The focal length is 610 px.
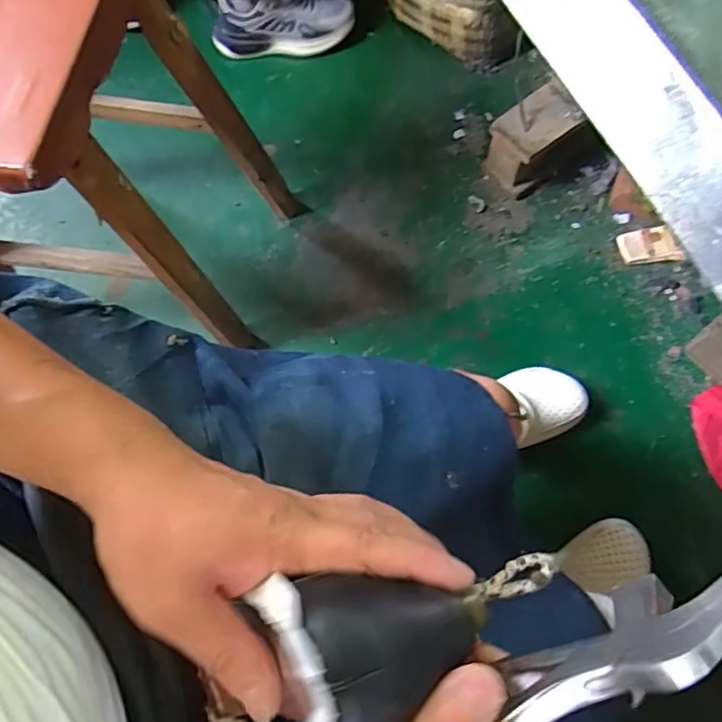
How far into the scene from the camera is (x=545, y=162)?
1.117 m

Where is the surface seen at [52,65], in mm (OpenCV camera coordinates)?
(-302, -289, 592)

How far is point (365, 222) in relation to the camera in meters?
1.120

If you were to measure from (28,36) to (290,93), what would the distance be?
26.45 inches

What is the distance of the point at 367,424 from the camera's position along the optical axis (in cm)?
40.9

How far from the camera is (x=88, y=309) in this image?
395mm

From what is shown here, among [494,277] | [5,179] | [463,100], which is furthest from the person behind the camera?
[463,100]

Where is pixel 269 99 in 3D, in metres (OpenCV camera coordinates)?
(-0.182, -0.520, 1.202)

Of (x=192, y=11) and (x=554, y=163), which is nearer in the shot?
(x=554, y=163)

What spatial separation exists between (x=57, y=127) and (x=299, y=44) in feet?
2.493

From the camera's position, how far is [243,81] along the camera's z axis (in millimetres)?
1223

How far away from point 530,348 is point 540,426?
0.151 meters

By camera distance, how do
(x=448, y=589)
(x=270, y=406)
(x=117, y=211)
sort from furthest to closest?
(x=117, y=211) > (x=270, y=406) > (x=448, y=589)

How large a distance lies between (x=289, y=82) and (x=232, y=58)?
0.429 ft

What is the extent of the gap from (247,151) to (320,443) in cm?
71.3

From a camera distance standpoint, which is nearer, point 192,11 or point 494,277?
point 494,277

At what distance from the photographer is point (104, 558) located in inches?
10.00

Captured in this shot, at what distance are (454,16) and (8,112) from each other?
0.850 metres

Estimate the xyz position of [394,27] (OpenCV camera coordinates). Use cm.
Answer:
(6.9, -68.2, 123.7)

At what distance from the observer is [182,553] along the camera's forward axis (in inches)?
9.60

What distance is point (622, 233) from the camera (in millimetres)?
1063

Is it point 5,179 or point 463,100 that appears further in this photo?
point 463,100

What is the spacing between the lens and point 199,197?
3.824 feet
